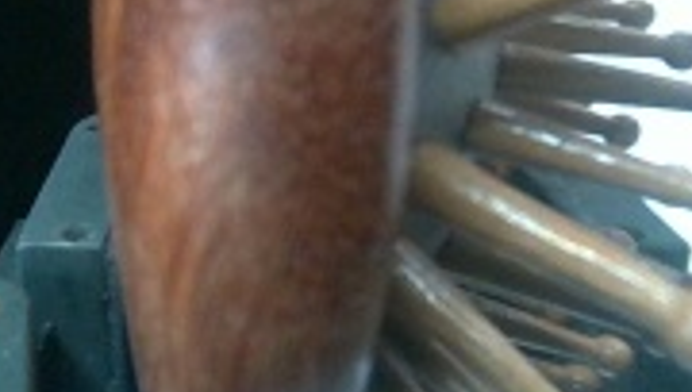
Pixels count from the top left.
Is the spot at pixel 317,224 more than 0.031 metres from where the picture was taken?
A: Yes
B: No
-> A
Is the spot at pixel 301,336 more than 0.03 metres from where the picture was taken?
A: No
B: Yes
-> B
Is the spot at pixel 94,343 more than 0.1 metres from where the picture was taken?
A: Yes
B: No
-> B
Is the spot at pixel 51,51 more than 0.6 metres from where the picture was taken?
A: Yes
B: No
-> A
